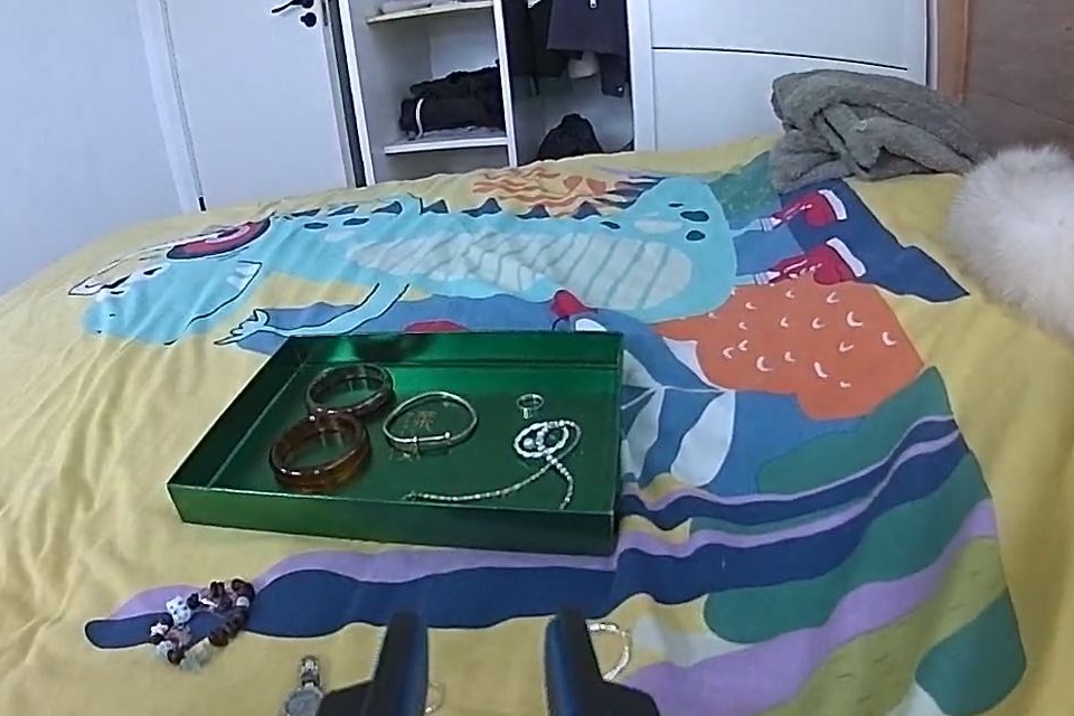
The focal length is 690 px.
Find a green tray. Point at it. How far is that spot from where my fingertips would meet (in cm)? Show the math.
Where the fingertips would meet: at (491, 637), depth ≈ 12.9 cm
Green tray: at (269, 399), depth ≈ 57.0 cm
Ahead = object depth − fingertip depth = 57.0 − 12.9 = 44.1 cm
Right of the fingertips ≈ -18.8 cm
Down from the fingertips ≈ -7.8 cm
Distance = √(ahead² + right² + down²) = √(44.1² + (-18.8)² + (-7.8)²) = 48.6 cm
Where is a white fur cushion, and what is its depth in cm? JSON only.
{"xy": [1052, 238], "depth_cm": 33.2}
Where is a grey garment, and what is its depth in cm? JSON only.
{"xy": [853, 126], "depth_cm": 69.9}
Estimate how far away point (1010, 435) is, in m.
0.288
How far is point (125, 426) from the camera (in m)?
0.580
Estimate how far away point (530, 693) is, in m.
0.320
